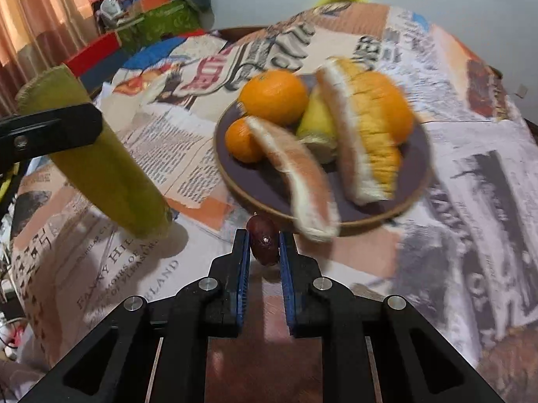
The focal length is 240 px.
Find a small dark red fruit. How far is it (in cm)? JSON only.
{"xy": [262, 230], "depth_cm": 11.8}
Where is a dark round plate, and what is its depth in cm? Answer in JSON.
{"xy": [258, 183], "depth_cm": 17.8}
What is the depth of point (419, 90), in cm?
26.1
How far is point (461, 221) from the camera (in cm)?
13.6
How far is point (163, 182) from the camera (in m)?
0.201
